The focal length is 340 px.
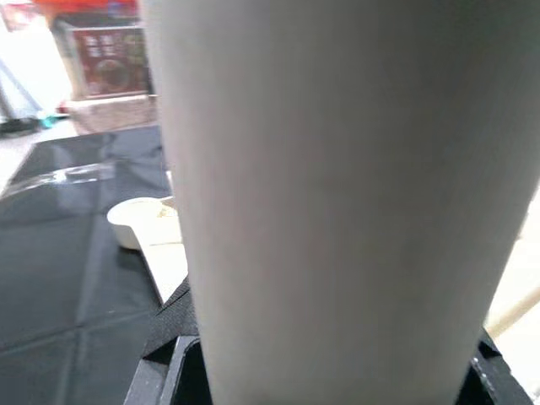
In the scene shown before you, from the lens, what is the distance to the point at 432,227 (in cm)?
4.2

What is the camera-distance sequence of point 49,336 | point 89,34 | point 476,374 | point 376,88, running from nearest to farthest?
1. point 376,88
2. point 476,374
3. point 49,336
4. point 89,34

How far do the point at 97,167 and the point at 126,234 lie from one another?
26.1 cm

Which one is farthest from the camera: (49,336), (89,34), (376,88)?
(89,34)

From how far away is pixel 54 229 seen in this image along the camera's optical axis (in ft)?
1.335

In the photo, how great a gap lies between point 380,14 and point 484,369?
65 millimetres

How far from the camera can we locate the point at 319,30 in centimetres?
3.5

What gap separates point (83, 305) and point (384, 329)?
314 millimetres

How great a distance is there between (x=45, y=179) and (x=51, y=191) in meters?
0.051

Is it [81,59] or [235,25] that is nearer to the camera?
[235,25]

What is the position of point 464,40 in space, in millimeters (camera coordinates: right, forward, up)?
(20, 34, 16)

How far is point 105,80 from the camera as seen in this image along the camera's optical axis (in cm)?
102.8

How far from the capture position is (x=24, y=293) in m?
0.313

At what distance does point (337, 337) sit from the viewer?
5.0cm

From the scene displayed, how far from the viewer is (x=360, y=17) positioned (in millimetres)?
34

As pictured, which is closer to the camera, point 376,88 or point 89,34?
point 376,88

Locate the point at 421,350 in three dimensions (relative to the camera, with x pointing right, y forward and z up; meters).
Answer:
(0.023, 0.052, -0.023)

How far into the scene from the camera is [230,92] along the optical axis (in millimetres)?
39

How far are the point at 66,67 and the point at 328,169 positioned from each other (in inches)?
48.24

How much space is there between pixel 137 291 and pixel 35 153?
1.586 feet

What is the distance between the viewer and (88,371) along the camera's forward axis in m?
0.240

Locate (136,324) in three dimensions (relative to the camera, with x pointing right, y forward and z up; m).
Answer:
(-0.109, 0.275, -0.102)
